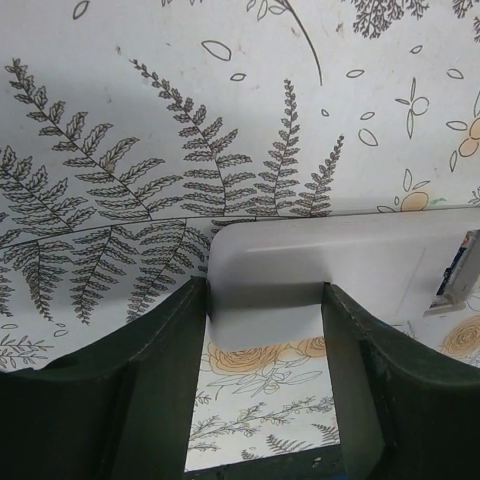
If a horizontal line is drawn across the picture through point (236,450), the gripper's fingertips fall above it.
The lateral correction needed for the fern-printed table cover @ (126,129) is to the left.
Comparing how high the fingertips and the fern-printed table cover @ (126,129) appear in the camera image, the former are lower.
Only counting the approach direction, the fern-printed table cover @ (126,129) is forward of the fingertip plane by 0.015 metres.
